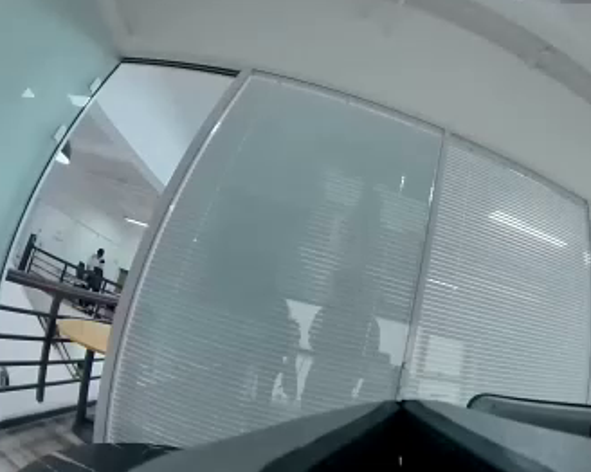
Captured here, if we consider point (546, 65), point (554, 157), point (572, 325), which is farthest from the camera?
point (546, 65)

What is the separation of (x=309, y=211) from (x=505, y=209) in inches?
39.15

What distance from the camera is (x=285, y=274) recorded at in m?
1.092

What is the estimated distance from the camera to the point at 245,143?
1.328 m

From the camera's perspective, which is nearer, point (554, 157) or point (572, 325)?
point (572, 325)

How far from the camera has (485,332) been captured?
0.915 meters

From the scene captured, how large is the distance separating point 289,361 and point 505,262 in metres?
1.077

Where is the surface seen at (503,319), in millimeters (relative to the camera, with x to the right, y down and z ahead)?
(903, 369, 922)

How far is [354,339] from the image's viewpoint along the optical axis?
0.976 meters

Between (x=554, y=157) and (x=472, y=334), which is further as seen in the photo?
(x=554, y=157)

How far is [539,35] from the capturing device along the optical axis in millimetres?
1255

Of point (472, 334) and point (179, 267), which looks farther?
point (179, 267)

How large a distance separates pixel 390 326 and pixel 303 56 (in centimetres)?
151.7

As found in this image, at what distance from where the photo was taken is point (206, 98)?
1611mm

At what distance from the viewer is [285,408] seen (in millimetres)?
918

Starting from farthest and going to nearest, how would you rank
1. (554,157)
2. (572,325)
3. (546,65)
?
(546,65) > (554,157) > (572,325)

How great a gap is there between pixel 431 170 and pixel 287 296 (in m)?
0.899

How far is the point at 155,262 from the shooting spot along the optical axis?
116.6cm

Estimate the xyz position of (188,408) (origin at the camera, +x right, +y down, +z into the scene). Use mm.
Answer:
(-447, 620, 955)

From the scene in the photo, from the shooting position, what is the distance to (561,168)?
1.143m

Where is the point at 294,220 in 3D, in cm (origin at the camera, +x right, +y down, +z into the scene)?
(-0.5, -6.4, 116.9)

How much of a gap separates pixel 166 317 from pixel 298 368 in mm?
553

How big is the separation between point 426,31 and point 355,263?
1.773 meters
